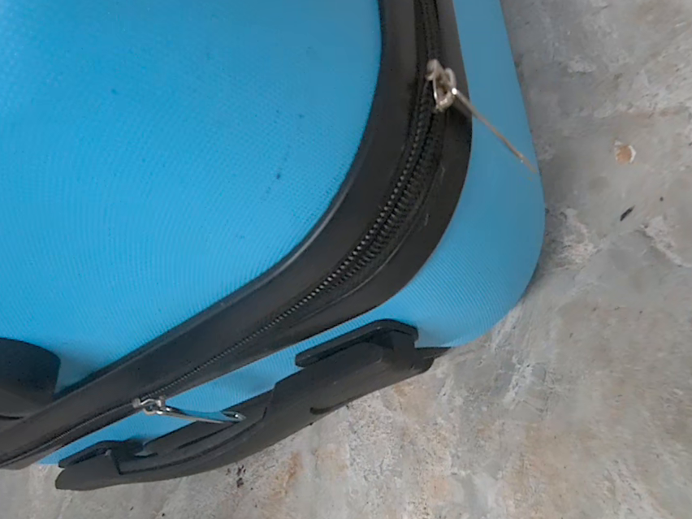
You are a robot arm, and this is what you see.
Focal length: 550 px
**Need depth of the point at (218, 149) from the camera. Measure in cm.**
Somewhere near 12.4 cm.

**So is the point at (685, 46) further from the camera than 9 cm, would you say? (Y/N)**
Y

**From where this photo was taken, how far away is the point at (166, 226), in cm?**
It's 13.6 cm away.

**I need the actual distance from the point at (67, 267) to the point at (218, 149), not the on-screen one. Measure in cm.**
They're about 5.0 cm apart.

